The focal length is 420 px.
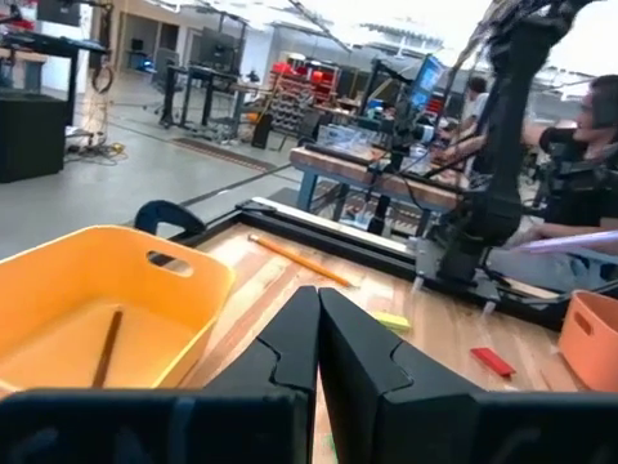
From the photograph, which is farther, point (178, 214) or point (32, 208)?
point (32, 208)

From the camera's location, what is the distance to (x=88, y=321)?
1.160 ft

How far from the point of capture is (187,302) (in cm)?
37.6

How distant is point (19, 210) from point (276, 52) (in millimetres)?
3468

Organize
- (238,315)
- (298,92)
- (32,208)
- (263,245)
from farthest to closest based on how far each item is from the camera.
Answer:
(298,92)
(32,208)
(263,245)
(238,315)

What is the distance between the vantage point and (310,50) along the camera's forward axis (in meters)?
4.811

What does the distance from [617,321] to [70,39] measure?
13.927 ft

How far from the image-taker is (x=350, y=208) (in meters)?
2.886

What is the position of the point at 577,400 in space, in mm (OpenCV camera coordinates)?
(23, 14, 37)

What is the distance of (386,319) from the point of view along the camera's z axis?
50.8 cm

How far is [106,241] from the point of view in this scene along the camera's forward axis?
369mm

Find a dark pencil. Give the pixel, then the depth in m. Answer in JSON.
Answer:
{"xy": [110, 348], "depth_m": 0.332}

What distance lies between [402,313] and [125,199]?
2.889 metres

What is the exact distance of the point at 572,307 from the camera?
0.551 meters

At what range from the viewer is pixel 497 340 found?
54.1 centimetres

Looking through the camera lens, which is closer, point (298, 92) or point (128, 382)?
point (128, 382)

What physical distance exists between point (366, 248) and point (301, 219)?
12.7 cm

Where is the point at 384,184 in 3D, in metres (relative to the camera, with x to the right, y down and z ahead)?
(0.288, -0.181, 1.636)
